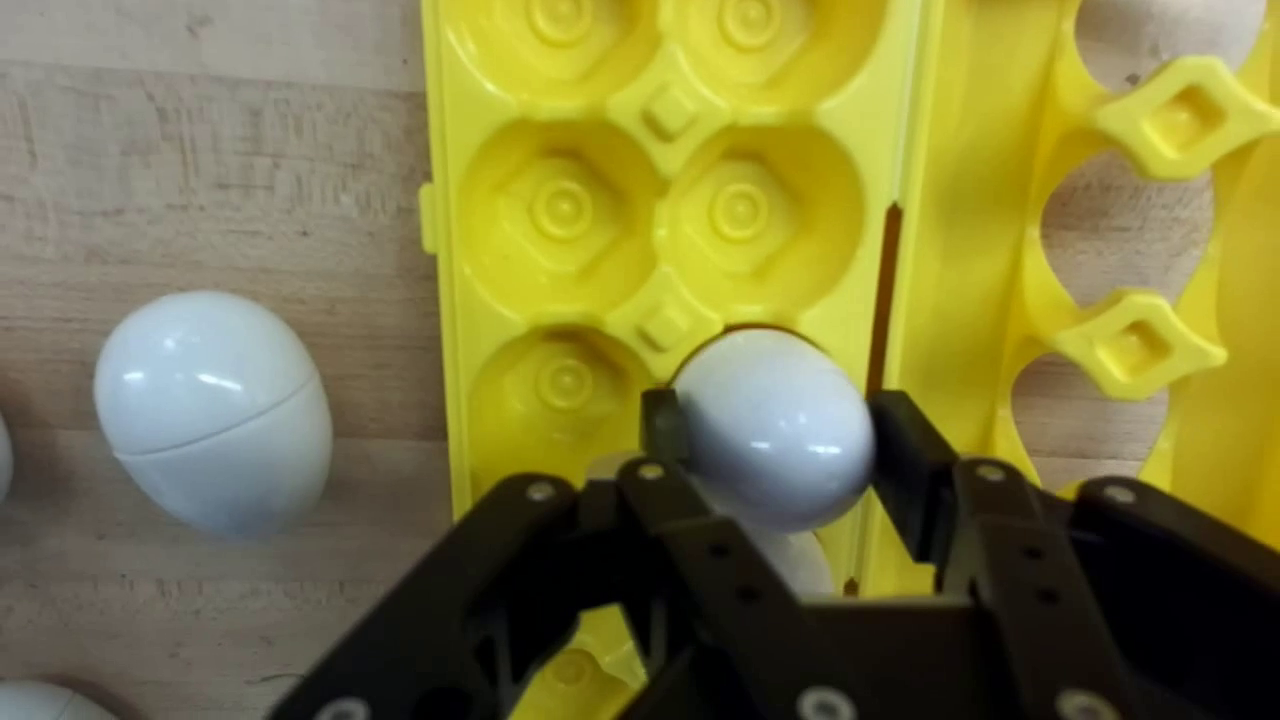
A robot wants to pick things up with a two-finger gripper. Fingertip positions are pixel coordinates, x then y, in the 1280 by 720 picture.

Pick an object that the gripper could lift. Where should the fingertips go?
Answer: [[137, 277], [341, 516]]

